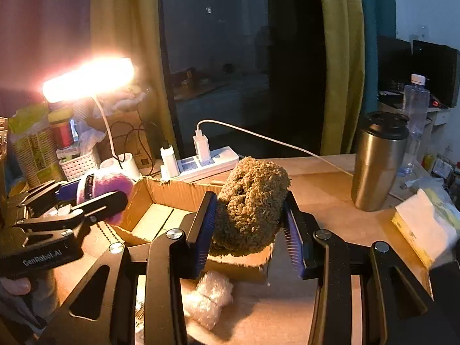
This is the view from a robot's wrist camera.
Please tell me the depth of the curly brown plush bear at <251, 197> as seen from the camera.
~4.1 inches

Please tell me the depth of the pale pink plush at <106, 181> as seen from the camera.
~5.4 inches

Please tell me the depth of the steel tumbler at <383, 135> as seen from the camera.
~9.3 inches

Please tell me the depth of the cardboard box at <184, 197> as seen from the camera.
~13.3 inches

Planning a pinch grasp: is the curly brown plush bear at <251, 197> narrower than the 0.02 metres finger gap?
no

